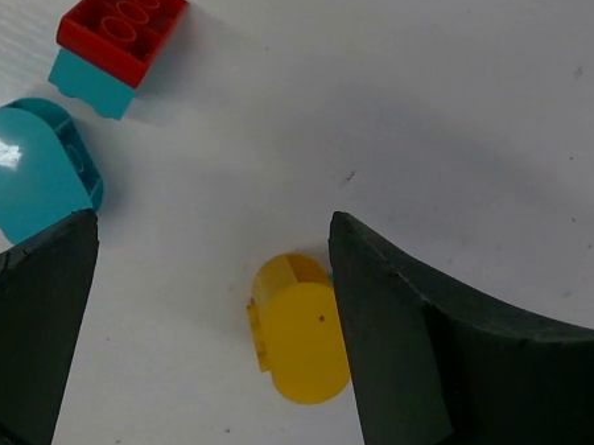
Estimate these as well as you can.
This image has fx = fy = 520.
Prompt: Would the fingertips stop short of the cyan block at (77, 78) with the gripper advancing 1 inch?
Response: Yes

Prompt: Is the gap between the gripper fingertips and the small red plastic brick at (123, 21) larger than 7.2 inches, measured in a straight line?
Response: No

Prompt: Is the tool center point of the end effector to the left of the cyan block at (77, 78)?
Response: No

